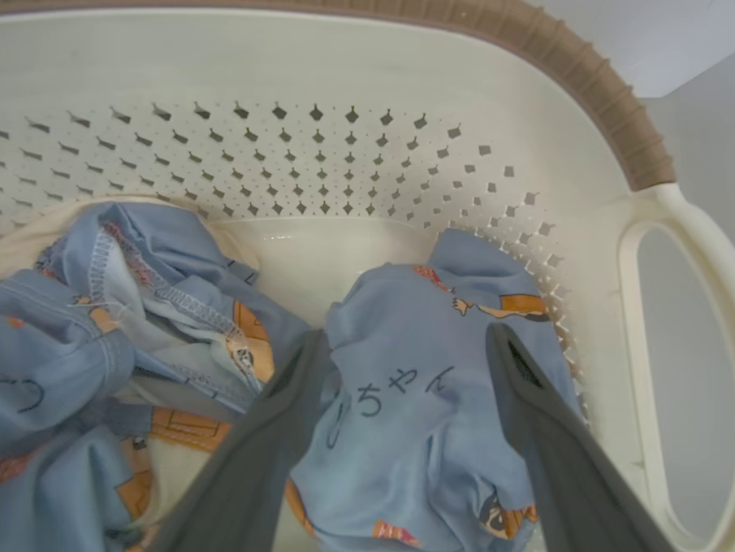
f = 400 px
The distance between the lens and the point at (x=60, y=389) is 0.150m.
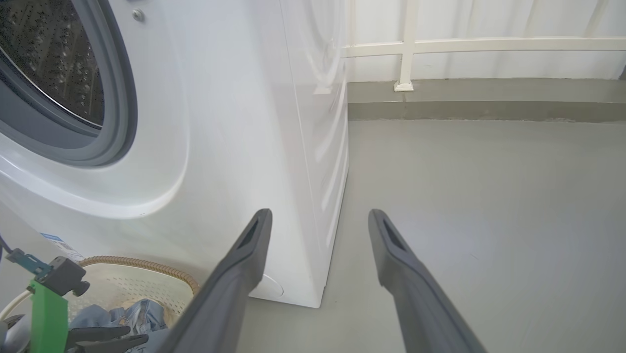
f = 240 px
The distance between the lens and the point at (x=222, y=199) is 0.254m.
